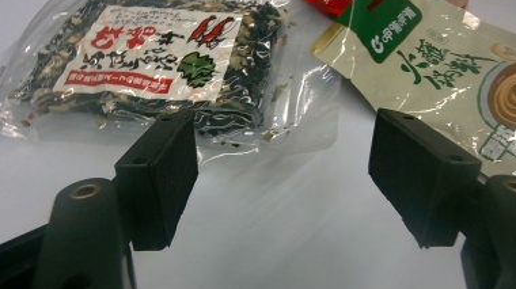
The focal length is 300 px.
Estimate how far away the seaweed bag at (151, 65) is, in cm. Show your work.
Physical size ≈ 24.5 cm
Edge pixels: (15, 55), (339, 80)
Size in the image = √((339 − 15)² + (80 − 55)²) = 325 px
Distance from the camera = focal length × physical size / size in the image = 300 × 24.5 / 325 = 22.6 cm
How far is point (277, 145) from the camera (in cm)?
17.1
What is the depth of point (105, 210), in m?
0.065
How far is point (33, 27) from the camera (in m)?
0.242
